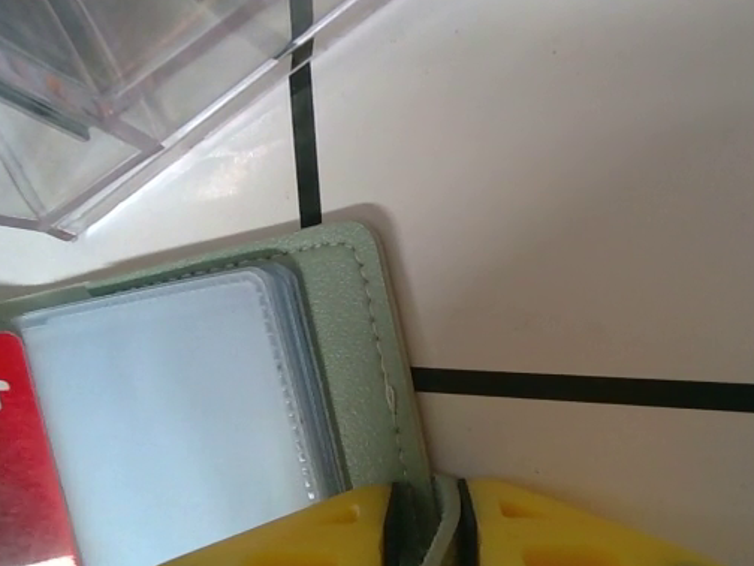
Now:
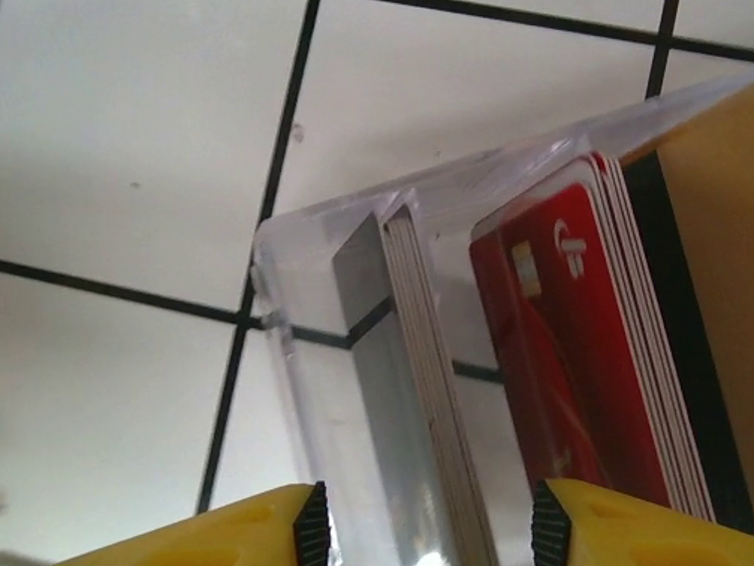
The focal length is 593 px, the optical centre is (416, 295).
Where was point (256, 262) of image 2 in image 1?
out of view
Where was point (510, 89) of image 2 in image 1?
out of view
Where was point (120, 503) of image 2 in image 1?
out of view
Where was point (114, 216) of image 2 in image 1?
out of view
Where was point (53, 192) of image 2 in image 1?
out of view
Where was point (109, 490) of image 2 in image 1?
out of view
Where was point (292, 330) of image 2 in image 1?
out of view
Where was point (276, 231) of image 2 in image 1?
out of view
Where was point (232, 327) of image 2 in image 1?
out of view
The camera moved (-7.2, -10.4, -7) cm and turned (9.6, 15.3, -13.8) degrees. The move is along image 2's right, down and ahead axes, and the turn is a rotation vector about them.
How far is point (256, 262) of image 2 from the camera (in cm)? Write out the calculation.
Match in image 1: out of view, so can't triangulate
Depth by eye ≈ 16.9 cm
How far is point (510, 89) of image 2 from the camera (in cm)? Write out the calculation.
Match in image 1: out of view, so can't triangulate
Depth by eye ≈ 16.5 cm
